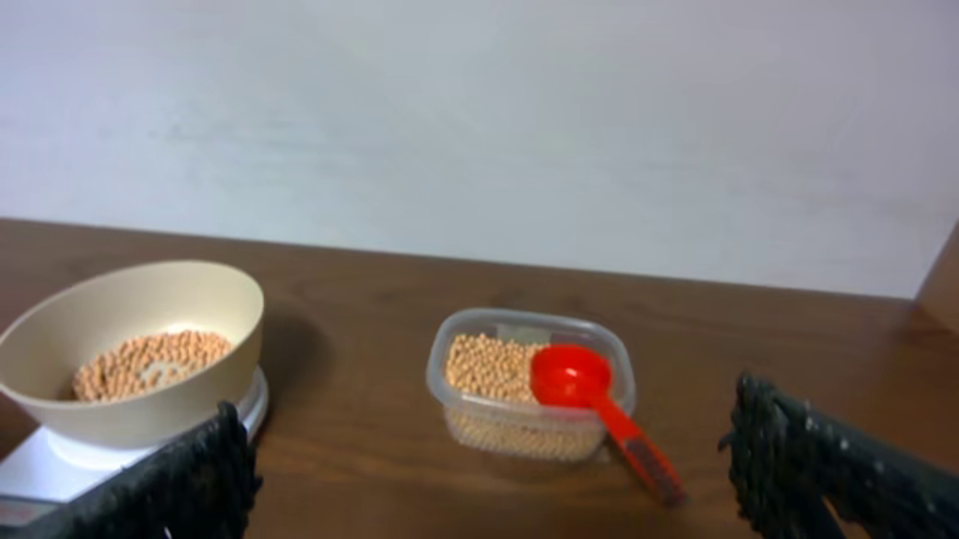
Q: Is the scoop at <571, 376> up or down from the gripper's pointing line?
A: down
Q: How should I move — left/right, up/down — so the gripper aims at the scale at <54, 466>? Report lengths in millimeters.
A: left: 294, down: 195
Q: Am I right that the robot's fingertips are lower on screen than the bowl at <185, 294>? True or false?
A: True
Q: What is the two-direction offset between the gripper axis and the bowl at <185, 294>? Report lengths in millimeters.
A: left: 255, down: 126
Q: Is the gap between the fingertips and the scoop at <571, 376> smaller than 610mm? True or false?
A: True
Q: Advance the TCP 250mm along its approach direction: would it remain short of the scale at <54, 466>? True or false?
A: False
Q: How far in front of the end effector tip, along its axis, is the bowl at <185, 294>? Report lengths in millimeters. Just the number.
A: 300
